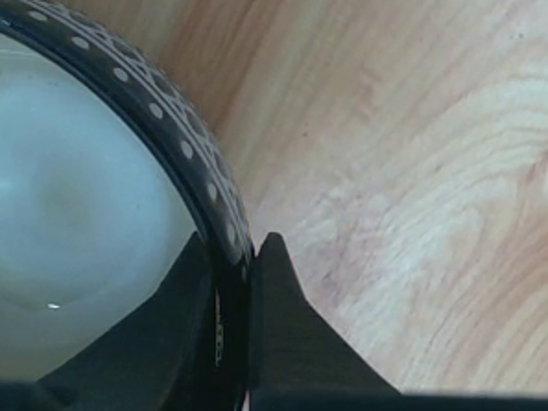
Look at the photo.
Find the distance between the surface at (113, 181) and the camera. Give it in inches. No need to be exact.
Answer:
7
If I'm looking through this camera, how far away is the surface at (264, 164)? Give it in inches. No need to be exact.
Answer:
7
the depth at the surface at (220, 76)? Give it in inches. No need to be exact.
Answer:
7
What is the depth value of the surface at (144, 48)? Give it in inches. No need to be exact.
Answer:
7
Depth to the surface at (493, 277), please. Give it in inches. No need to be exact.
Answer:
8
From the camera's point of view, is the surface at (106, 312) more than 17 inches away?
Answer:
No
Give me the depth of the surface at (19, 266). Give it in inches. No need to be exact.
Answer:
7
